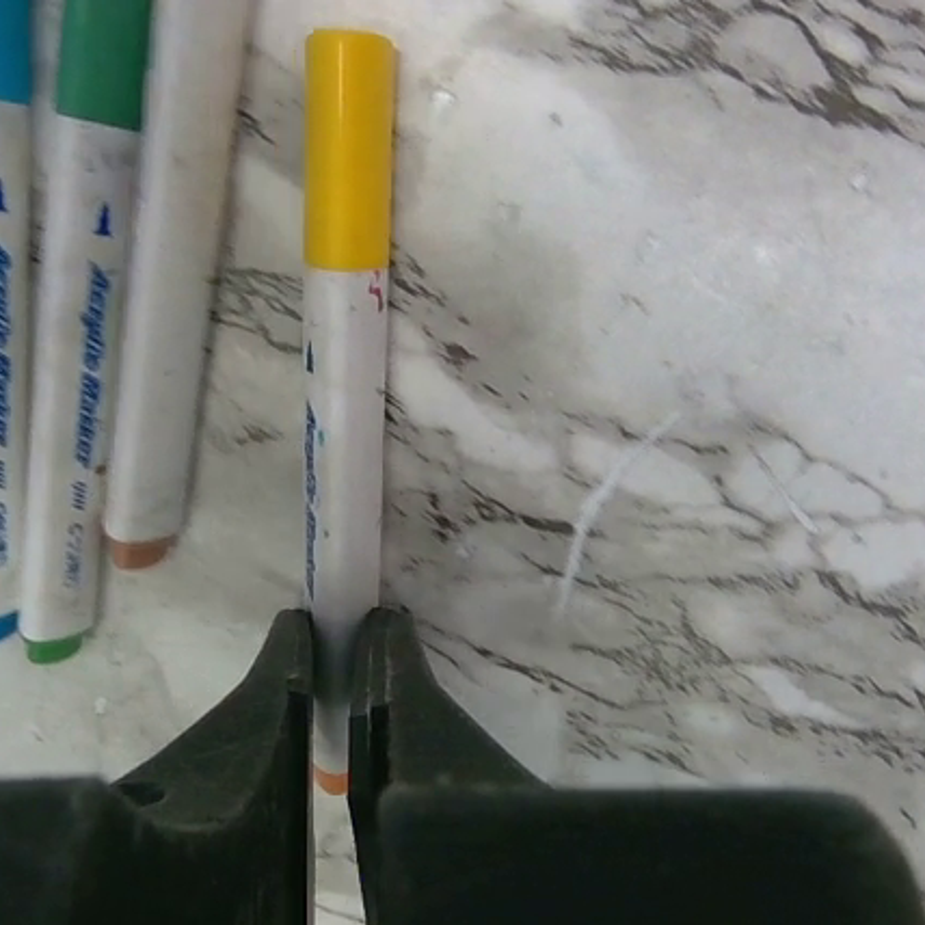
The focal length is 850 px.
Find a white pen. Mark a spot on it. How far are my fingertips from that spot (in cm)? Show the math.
Where the fingertips would meet: at (347, 627), depth ~ 14.9 cm
White pen: at (202, 37), depth ~ 11.4 cm
Ahead = object depth - fingertip depth = 11.4 - 14.9 = -3.5 cm
Right of the fingertips ~ -1.8 cm
Down from the fingertips ~ -8.4 cm
Total distance = sqrt(ahead**2 + right**2 + down**2) = sqrt((-3.5)**2 + (-1.8)**2 + (-8.4)**2) = 9.3 cm
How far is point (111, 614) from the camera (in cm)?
16.0
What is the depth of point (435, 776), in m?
0.078
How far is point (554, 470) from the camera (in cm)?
13.7
